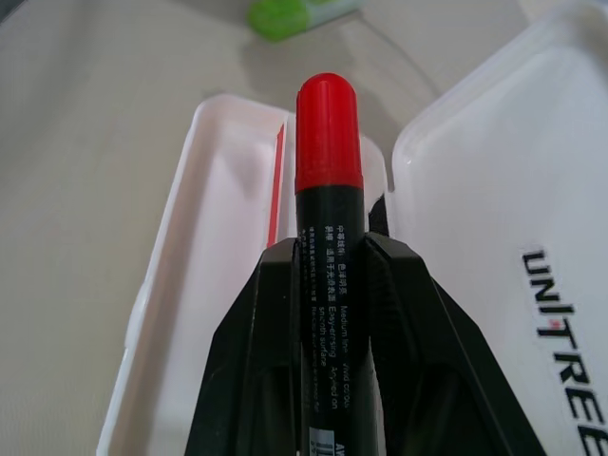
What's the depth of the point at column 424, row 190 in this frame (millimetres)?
165
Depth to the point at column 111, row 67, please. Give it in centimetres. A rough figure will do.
18
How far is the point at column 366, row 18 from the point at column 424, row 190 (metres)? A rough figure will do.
0.19
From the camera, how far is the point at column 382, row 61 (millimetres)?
260
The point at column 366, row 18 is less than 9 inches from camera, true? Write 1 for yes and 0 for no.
0
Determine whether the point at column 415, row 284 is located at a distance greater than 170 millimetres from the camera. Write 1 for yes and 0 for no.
0
